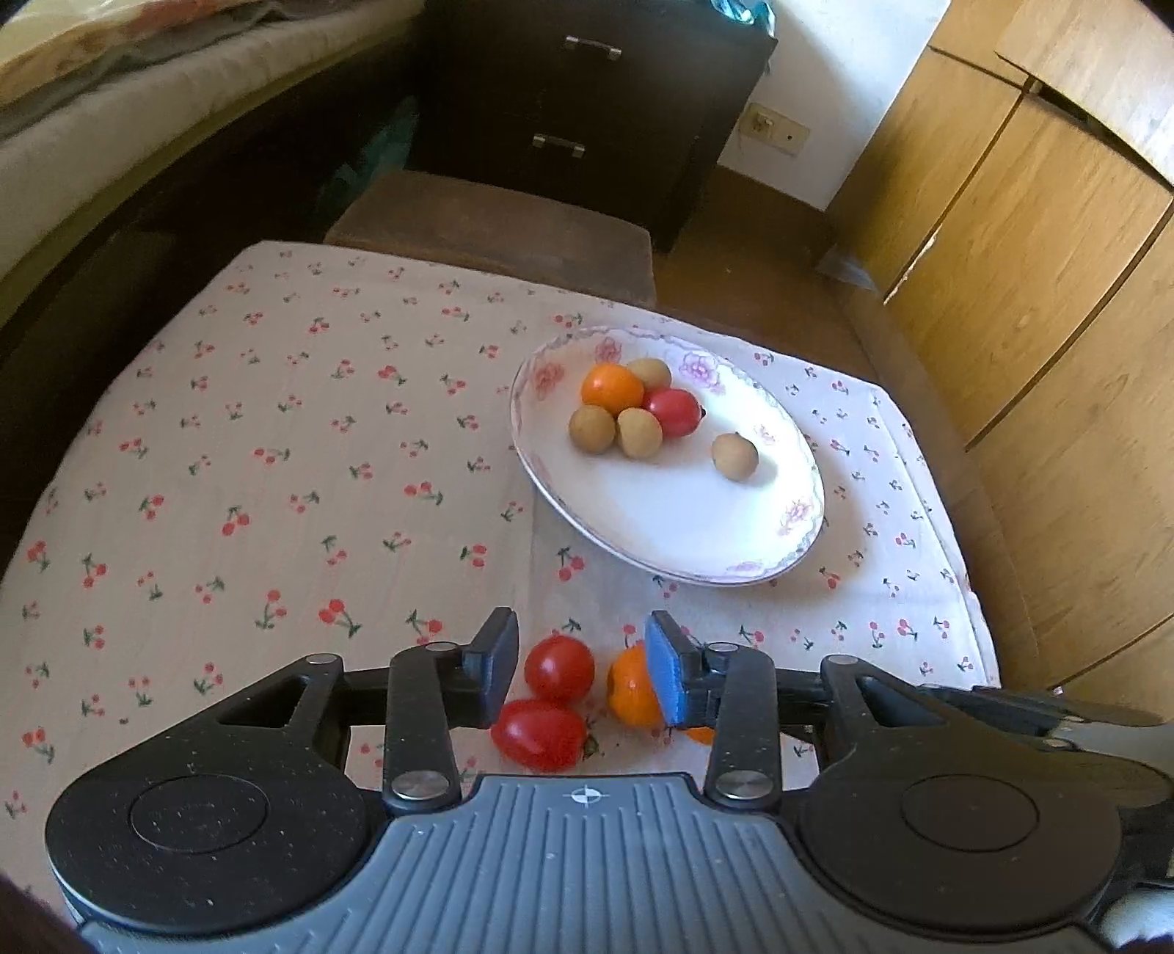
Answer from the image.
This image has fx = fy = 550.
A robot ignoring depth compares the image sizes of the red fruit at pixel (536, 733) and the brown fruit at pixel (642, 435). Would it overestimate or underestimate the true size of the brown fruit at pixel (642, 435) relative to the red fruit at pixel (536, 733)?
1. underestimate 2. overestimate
1.
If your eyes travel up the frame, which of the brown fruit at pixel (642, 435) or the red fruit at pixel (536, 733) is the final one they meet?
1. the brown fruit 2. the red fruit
1.
